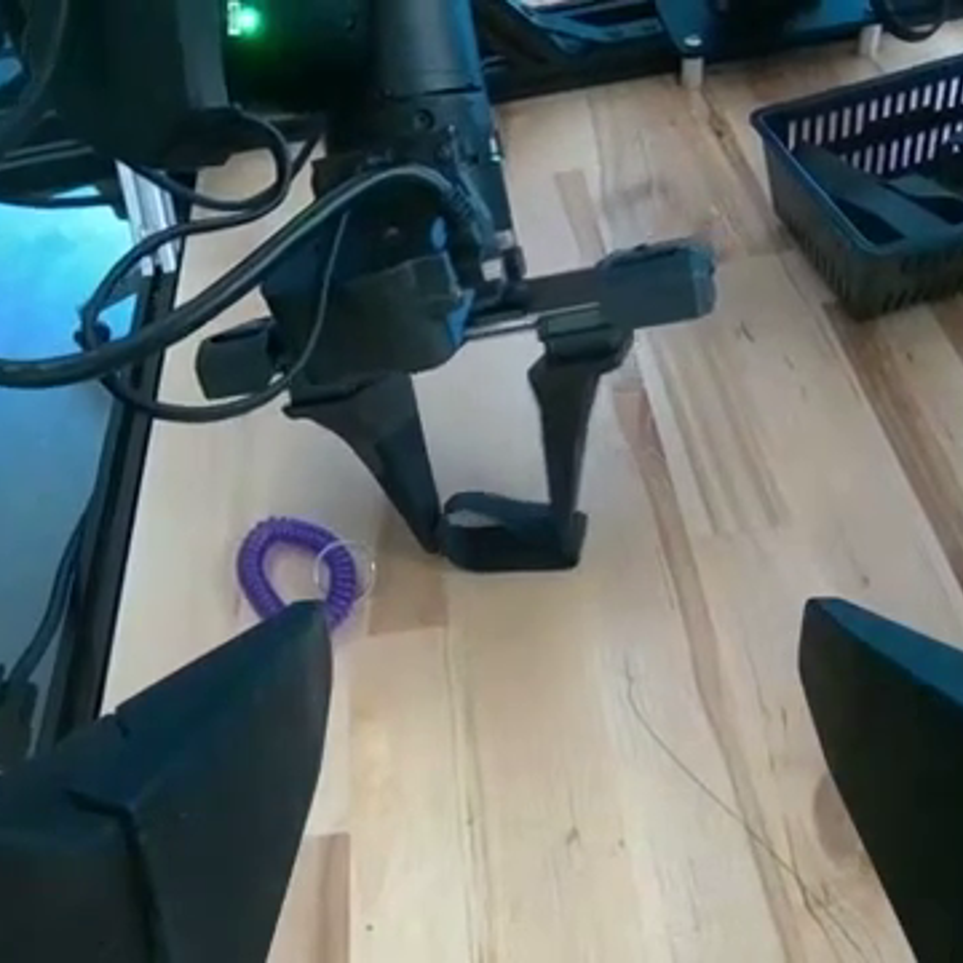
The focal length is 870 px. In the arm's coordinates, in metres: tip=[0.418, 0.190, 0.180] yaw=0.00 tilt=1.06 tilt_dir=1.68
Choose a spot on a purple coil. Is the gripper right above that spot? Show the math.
Purple coil: pixel (279, 533)
Spot straight below the gripper: (667, 944)
Error right in the picture ~ -0.136 m
Error up in the picture ~ 0.150 m
Picture right, in the arm's axes = (cos(yaw), sin(yaw)) = (cos(0.00), sin(0.00)) = (1.000, 0.000)
Picture up, in the arm's axes = (-sin(yaw), cos(yaw)) = (0.000, 1.000)
Move = error right * picture right + error up * picture up = -0.136 * (1.000, 0.000) + 0.150 * (0.000, 1.000) = (-0.136, 0.150) m
Goal = tip + move = (0.418, 0.190) + (-0.136, 0.150) = (0.282, 0.340) m
Length of the move = sqrt((-0.136)**2 + 0.150**2) = 0.202 m
Lined up (within 0.02 m)? 0.202 >= 0.02, so no
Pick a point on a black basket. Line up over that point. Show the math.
Black basket: pixel (886, 121)
Spot straight below the gripper: (667, 944)
Error right in the picture ~ 0.149 m
Error up in the picture ~ 0.343 m
Picture right, in the arm's axes = (cos(yaw), sin(yaw)) = (cos(0.00), sin(0.00)) = (1.000, 0.000)
Picture up, in the arm's axes = (-sin(yaw), cos(yaw)) = (0.000, 1.000)
Move = error right * picture right + error up * picture up = 0.149 * (1.000, 0.000) + 0.343 * (0.000, 1.000) = (0.149, 0.343) m
Goal = tip + move = (0.418, 0.190) + (0.149, 0.343) = (0.567, 0.533) m
Length of the move = sqrt(0.149**2 + 0.343**2) = 0.374 m
Lined up before the move (within 0.02 m)? 0.374 >= 0.02, so no
